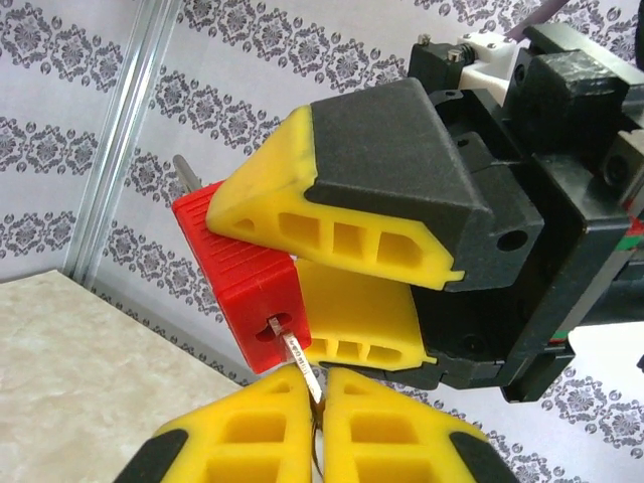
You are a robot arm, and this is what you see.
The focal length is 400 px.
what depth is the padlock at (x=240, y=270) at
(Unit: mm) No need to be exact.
97 mm.
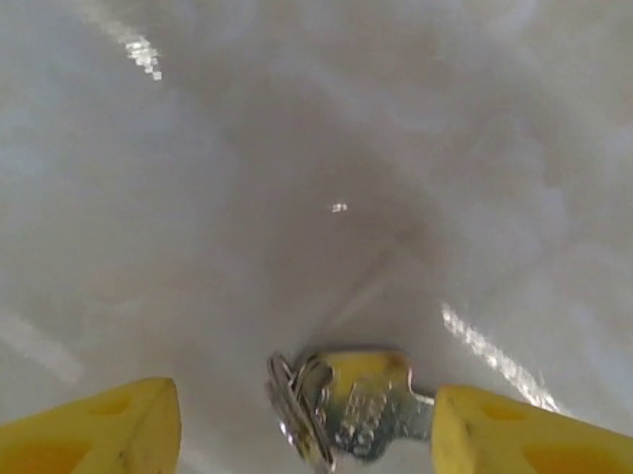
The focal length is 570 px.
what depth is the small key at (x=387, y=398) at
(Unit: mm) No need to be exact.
112 mm.
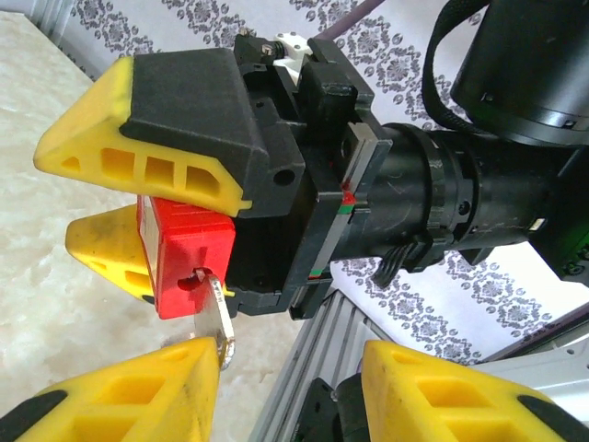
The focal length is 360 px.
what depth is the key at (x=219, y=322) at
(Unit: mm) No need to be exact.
95 mm.
